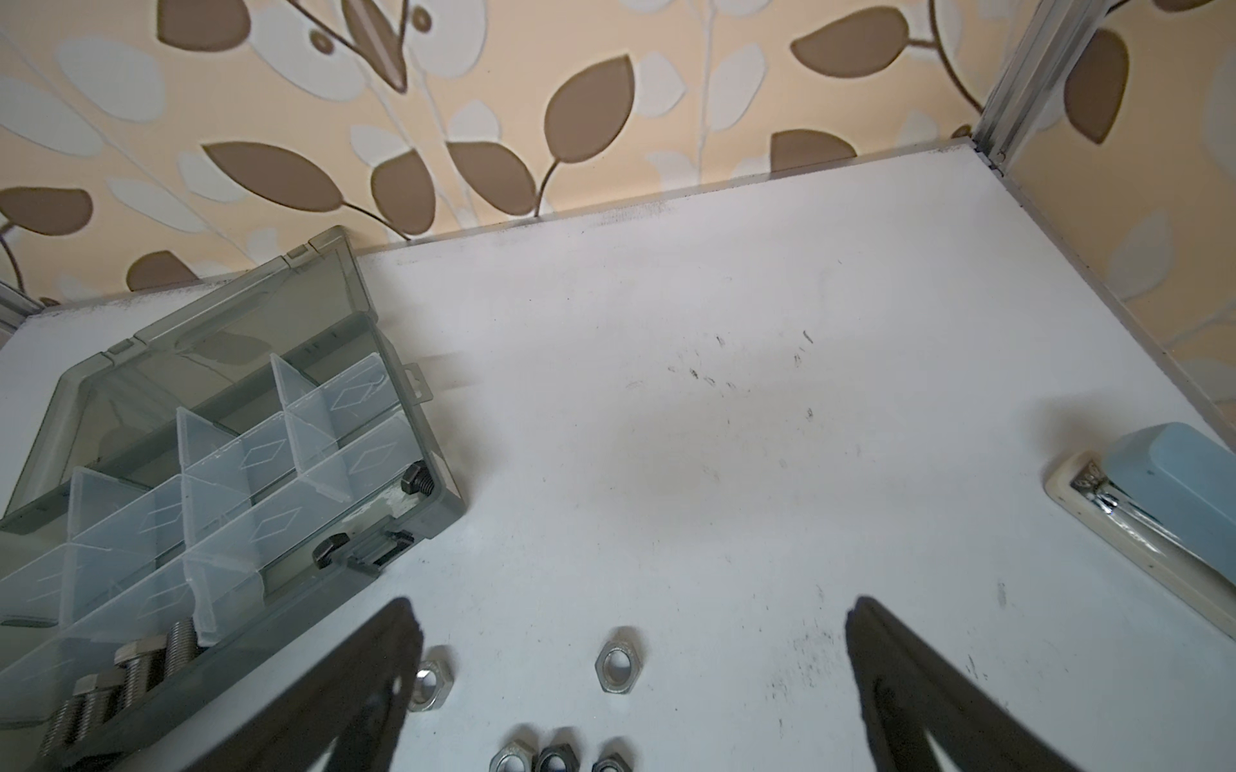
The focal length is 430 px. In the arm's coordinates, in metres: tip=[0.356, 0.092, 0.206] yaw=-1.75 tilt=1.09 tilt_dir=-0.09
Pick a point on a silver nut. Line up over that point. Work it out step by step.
Silver nut: at (620, 657)
Spot straight below the gripper: (681, 676)
Error right in the image ~ -0.036 m
Error up in the image ~ 0.010 m
Image right, in the arm's axes = (cos(yaw), sin(yaw)) = (cos(-1.75), sin(-1.75)) = (-0.178, -0.984)
Image up, in the arm's axes = (-sin(yaw), cos(yaw)) = (0.984, -0.178)
Move = error right * image right + error up * image up = -0.036 * (-0.178, -0.984) + 0.010 * (0.984, -0.178) = (0.016, 0.034) m
Goal = tip + move = (0.356, 0.092) + (0.016, 0.034) = (0.372, 0.126) m
Length of the move = sqrt(0.016**2 + 0.034**2) = 0.038 m
Lined up before the move (within 0.02 m)? 0.038 >= 0.02, so no
